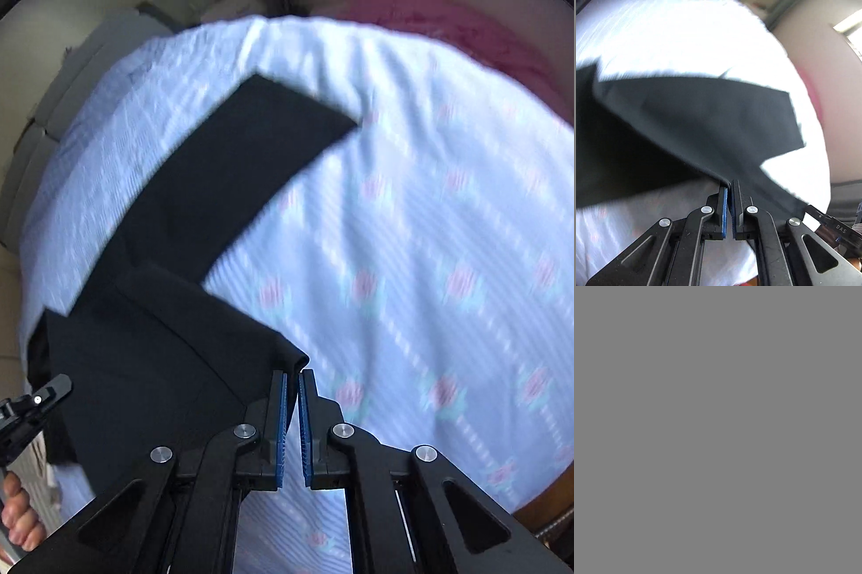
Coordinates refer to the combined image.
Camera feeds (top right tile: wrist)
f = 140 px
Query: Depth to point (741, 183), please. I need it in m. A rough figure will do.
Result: About 0.24 m.
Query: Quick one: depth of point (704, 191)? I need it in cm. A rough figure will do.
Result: About 21 cm.
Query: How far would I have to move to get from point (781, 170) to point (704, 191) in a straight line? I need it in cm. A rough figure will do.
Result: About 19 cm.
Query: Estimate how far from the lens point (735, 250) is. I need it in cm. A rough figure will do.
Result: About 20 cm.
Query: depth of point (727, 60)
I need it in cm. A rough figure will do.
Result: About 32 cm.
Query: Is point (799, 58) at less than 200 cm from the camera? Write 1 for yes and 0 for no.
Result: 1
